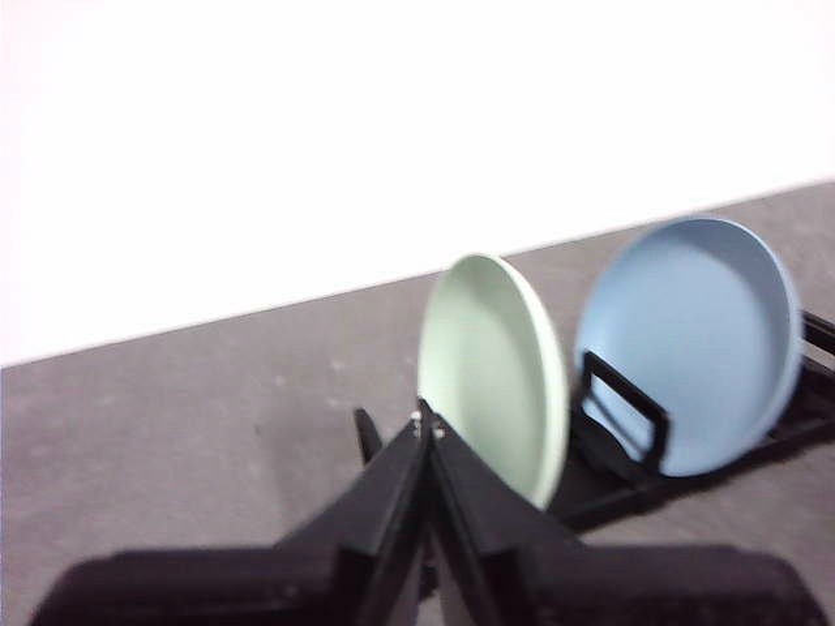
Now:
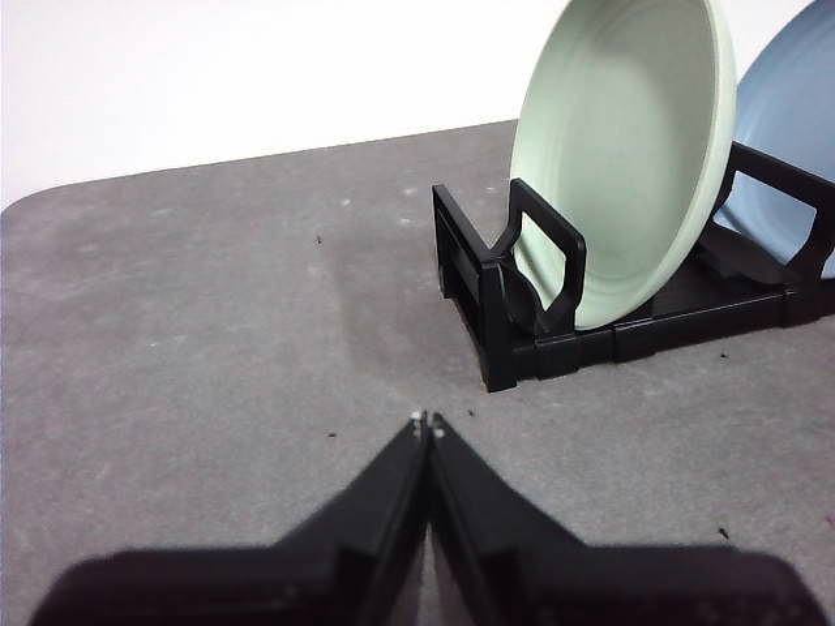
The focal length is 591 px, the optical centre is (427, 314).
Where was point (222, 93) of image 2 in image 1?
[160, 273]
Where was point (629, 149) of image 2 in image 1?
[505, 389]
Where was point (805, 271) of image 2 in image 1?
[649, 471]
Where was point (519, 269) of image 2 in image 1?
hidden
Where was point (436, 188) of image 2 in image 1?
[356, 413]
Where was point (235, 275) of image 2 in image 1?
[182, 479]
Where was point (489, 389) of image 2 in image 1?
hidden
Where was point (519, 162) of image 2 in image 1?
[425, 373]
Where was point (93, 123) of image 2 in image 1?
[35, 309]
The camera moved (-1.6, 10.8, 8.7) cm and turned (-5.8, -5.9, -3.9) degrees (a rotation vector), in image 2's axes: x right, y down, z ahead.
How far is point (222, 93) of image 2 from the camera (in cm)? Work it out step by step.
Match in image 1: (160, 273)
Lens distortion: small
Without the rotation = (160, 273) rotated by (5.8, 5.9, 3.9) degrees = (233, 199)
Parallax in y = 199 - 93 = 106 px
Pixels from centre = 199 - 314 = -115 px
Depth = (focal length * move down - pixels from centre * move ahead) / parallax = (591 * 10.8 - (-115) * 8.7) / 106 = (6382.8 - (-1000.5)) / 106 = 7383.3 / 106 = 69.7 cm
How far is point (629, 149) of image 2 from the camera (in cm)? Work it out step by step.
Match in image 1: (505, 389)
Lens distortion: small
Without the rotation = (505, 389) rotated by (5.8, 5.9, 3.9) degrees = (564, 337)
Parallax in y = 337 - 149 = 188 px
Pixels from centre = 337 - 314 = 23 px
Depth = (focal length * move down - pixels from centre * move ahead) / parallax = (591 * 10.8 - 23 * 8.7) / 188 = (6382.8 - 200.1) / 188 = 6182.7 / 188 = 32.9 cm
